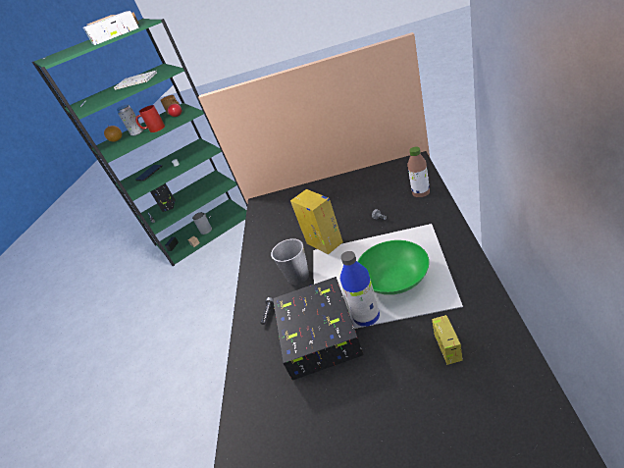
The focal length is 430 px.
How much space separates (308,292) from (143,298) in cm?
157.3

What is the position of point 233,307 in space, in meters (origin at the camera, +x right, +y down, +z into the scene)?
(-0.373, 0.349, 2.053)

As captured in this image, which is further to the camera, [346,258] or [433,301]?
[433,301]

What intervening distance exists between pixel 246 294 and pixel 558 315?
2.808ft

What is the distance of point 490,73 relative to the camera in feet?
3.970

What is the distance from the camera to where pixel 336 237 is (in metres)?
1.197

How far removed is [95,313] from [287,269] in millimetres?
1664

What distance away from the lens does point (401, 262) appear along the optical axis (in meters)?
1.085

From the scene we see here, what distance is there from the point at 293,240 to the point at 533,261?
710mm

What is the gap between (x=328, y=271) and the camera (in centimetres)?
114.8

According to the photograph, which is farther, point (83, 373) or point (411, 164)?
point (83, 373)

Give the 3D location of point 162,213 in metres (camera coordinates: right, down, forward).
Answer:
(-0.846, -0.117, 2.474)

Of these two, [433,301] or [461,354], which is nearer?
[461,354]

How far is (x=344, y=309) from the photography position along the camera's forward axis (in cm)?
94.0

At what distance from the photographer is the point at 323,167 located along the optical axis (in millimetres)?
1509

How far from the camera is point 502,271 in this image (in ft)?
5.164

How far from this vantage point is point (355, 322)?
0.981 meters
